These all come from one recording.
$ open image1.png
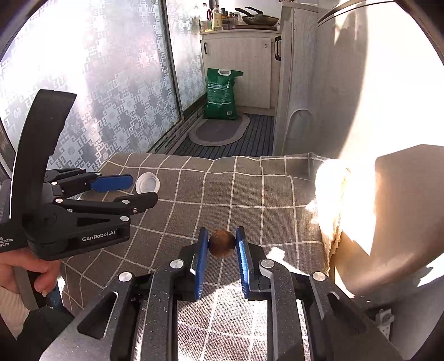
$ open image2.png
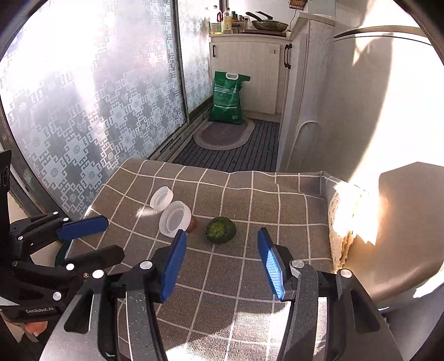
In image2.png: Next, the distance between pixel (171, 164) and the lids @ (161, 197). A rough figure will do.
Pixel (171, 164) and the lids @ (161, 197) are 6 cm apart.
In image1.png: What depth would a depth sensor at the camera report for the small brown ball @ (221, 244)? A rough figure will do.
Along the camera's viewing axis, the small brown ball @ (221, 244) is 11 cm out.
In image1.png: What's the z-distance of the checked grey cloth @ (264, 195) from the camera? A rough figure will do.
The checked grey cloth @ (264, 195) sits 17 cm from the camera.
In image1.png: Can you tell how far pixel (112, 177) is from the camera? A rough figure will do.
The estimated depth of pixel (112, 177) from the camera is 17 cm.
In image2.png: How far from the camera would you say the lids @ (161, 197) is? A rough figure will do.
The lids @ (161, 197) is at a depth of 20 cm.
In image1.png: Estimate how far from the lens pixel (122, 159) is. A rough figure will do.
Pixel (122, 159) lies at roughly 23 cm from the camera.
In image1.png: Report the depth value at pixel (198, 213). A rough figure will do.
The estimated depth of pixel (198, 213) from the camera is 17 cm.
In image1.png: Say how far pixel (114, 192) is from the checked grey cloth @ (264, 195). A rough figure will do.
As the crow flies, pixel (114, 192) to the checked grey cloth @ (264, 195) is 18 cm.
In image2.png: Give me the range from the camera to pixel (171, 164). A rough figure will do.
The camera is separated from pixel (171, 164) by 24 cm.
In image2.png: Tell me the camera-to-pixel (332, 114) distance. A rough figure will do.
From the lens, pixel (332, 114) is about 25 cm away.
